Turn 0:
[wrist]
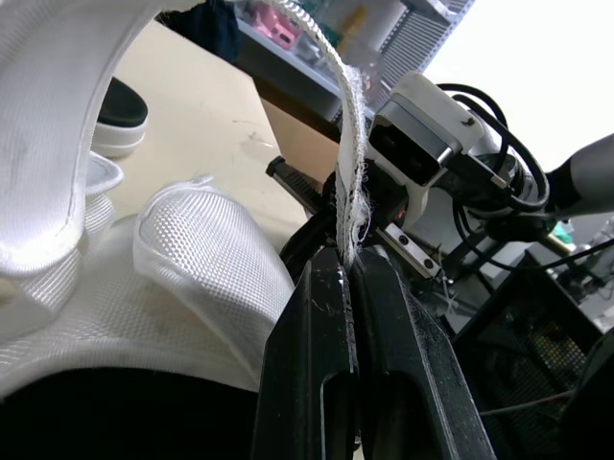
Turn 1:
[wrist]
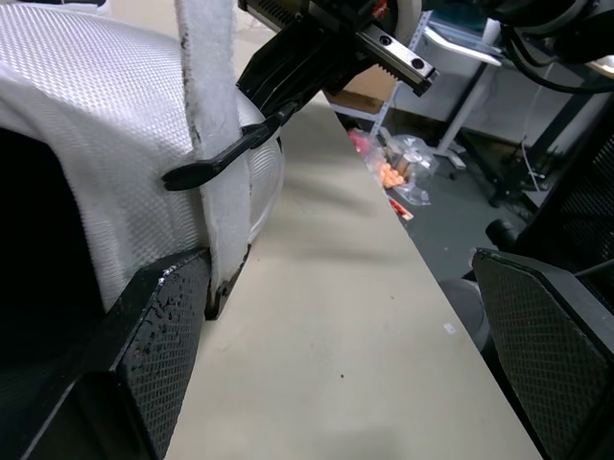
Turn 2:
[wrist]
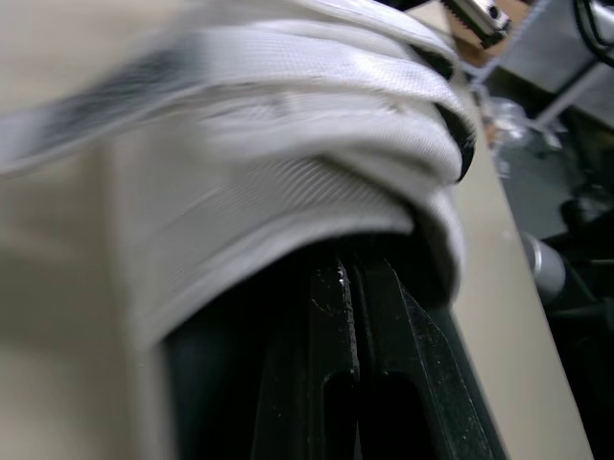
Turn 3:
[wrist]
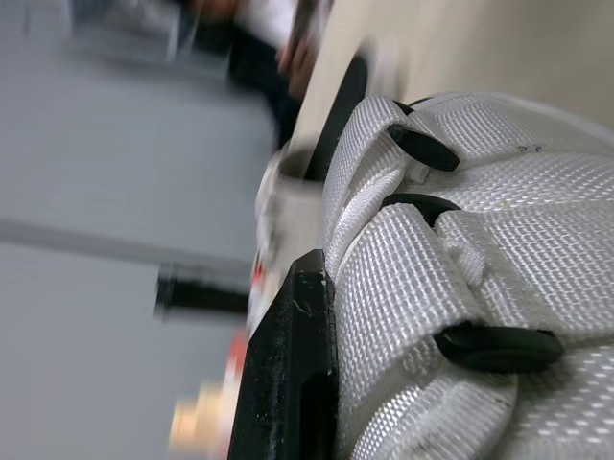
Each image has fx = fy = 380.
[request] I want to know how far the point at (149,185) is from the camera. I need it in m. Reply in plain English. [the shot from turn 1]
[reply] The point at (149,185) lies at roughly 0.083 m from the camera.
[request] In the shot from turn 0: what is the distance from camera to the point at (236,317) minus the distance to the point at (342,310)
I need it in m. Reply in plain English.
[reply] Relative to the point at (342,310), the point at (236,317) is further back by 0.029 m.
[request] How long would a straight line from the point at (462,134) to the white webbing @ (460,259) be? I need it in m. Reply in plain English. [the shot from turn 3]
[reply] The point at (462,134) and the white webbing @ (460,259) are 0.033 m apart.
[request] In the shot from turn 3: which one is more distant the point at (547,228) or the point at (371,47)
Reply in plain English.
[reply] Of the point at (547,228) and the point at (371,47), the more distant from the viewpoint is the point at (371,47).
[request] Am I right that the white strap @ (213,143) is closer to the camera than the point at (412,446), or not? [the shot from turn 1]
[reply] Yep.
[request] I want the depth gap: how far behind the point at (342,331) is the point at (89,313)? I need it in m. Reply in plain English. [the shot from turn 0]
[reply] The distance from the camera to the point at (89,313) minus the distance to the point at (342,331) comes out to 0.040 m.
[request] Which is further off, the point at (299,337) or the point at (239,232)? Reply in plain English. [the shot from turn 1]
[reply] Between the point at (239,232) and the point at (299,337), the one that lies farther from the camera is the point at (299,337).
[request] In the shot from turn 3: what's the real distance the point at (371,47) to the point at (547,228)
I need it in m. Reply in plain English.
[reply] The point at (371,47) and the point at (547,228) sit about 0.285 m from each other.
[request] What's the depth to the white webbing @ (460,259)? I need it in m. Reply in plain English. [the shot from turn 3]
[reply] The range from the camera to the white webbing @ (460,259) is 0.060 m.
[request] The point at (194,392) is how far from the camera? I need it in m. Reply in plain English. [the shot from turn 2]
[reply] From where the picture was taken, the point at (194,392) is about 0.069 m away.
